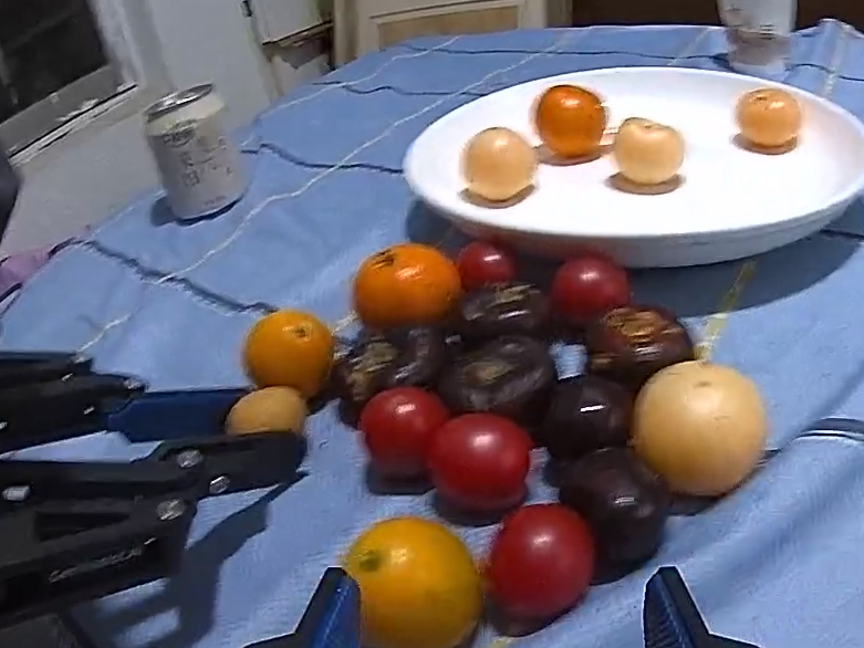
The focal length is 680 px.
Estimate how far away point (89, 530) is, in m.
0.139
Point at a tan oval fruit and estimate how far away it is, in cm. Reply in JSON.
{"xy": [700, 414], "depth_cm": 19.0}
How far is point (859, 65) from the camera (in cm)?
52.9
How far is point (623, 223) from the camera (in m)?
0.320
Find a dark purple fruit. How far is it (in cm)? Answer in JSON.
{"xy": [590, 409], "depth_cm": 20.7}
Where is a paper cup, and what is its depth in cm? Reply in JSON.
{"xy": [756, 10], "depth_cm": 48.4}
